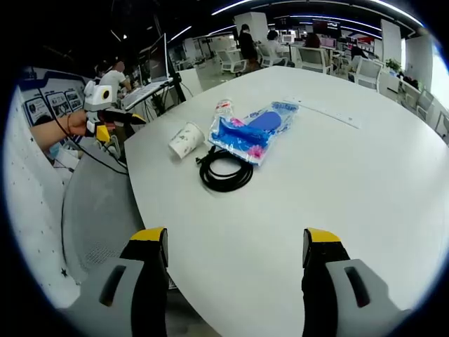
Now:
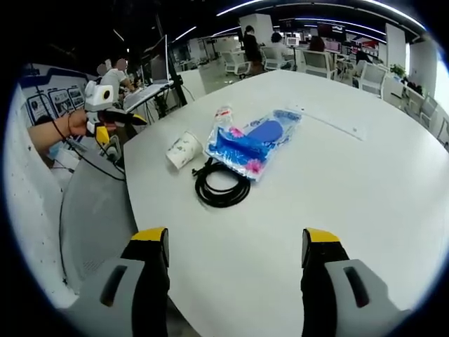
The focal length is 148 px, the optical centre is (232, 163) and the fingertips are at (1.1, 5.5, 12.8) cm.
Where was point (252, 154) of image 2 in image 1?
[254, 140]
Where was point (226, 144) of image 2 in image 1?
[229, 132]
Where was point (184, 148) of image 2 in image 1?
[187, 137]
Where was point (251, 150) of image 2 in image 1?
[252, 137]
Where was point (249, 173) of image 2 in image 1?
[251, 158]
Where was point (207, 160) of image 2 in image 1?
[210, 148]
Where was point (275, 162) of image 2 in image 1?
[276, 148]
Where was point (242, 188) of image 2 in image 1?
[245, 172]
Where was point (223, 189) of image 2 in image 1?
[227, 174]
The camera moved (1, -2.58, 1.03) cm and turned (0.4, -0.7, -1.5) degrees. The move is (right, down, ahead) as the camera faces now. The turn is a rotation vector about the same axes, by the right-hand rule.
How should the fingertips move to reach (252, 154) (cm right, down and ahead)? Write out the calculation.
Match in image 1: (254, 140)
Lens distortion: small
Without the rotation = (254, 140) rotated by (-0.4, 0.7, 1.5) degrees = (256, 142)
Parallax in y = 142 - 154 = -12 px
Pixels from centre = 142 - 163 = -21 px
Depth = (focal length * move down - pixels from centre * move ahead) / parallax = (148 * (-2.58) - (-21) * 1.03) / (-12) = (-381.84 - (-21.63)) / (-12) = -360.21 / (-12) = 30.0 cm
Right of the camera ≈ 4.2 cm
Down from the camera ≈ -1.9 cm
Offset = (right, down, depth) - fingertips = (4.2, -1.9, 30.0) - (1.1, 5.5, 12.8) = (3.1, -7.4, 17.2) cm
Is that point where the fingertips would close? no
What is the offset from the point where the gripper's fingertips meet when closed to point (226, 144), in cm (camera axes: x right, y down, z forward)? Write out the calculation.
Match in image 1: (229, 132)
Lens distortion: small
Without the rotation = (229, 132) rotated by (-0.4, 0.7, 1.5) degrees = (232, 133)
Parallax in y = 133 - 144 = -11 px
Pixels from centre = 133 - 163 = -30 px
Depth = (focal length * move down - pixels from centre * move ahead) / parallax = (148 * (-2.58) - (-30) * 1.03) / (-11) = (-381.84 - (-30.9)) / (-11) = -350.94 / (-11) = 31.9 cm
Right of the camera = (x - centre x) * depth / focal length = (226 - 232) * 31.9 / 148 = -1.3 cm
Down from the camera = (y - centre y) * depth / focal length = (144 - 163) * 31.9 / 148 = -4.1 cm
Offset = (right, down, depth) - fingertips = (-1.3, -4.1, 31.9) - (1.1, 5.5, 12.8) = (-2.4, -9.6, 19.1) cm
Is that point where the fingertips would close? no
